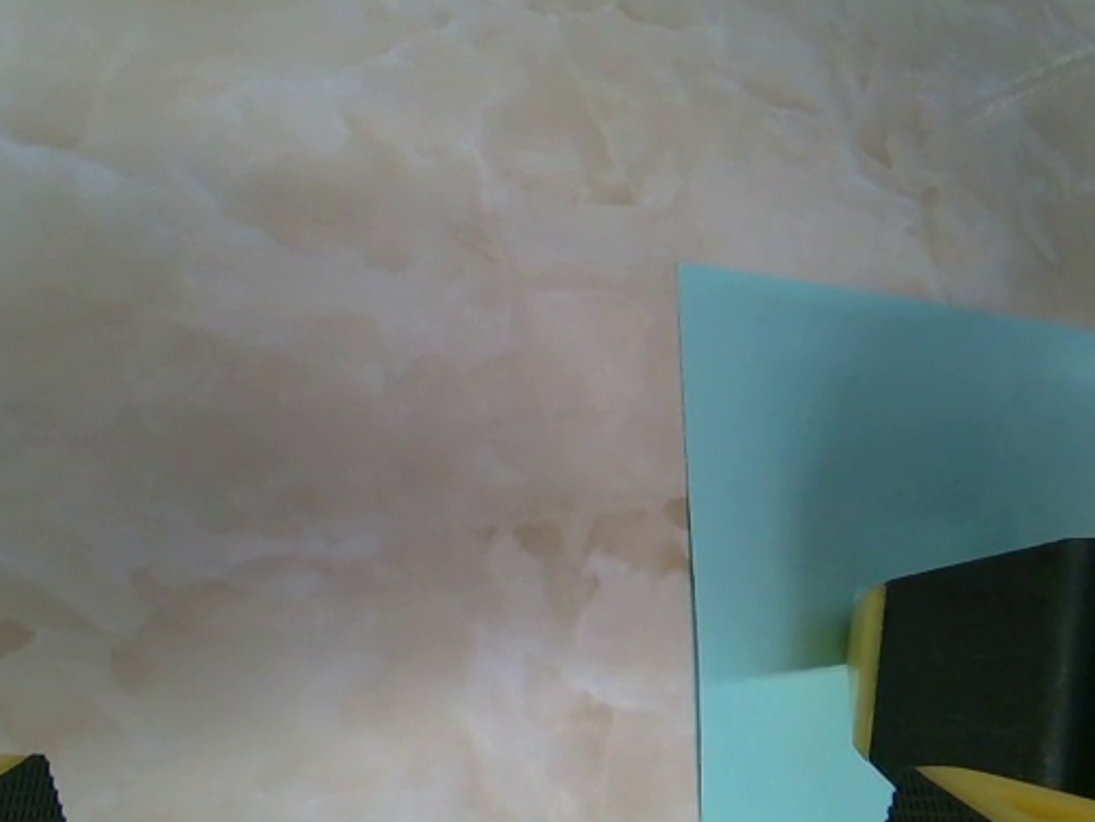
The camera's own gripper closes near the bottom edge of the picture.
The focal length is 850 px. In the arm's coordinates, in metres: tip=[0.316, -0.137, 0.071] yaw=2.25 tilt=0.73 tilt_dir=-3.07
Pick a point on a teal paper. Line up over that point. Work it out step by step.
Teal paper: at (874, 440)
Going straight down, the gripper lands at: (318, 731)
Error right in the image ≈ 0.138 m
Error up in the image ≈ 0.062 m
Image right, in the arm's axes = (cos(yaw), sin(yaw)) = (cos(2.25), sin(2.25)) = (-0.628, 0.778)
Image up, in the arm's axes = (-sin(yaw), cos(yaw)) = (-0.778, -0.628)
Move = error right · image right + error up · image up = 0.138 · (-0.628, 0.778) + 0.062 · (-0.778, -0.628) = (-0.135, 0.068) m
Target = tip + move = (0.316, -0.137) + (-0.135, 0.068) = (0.181, -0.069) m
Length of the move = √((-0.135)² + 0.068²) = 0.151 m
Lined up to begin with (within 0.02 m)? 0.151 ≥ 0.02, so no
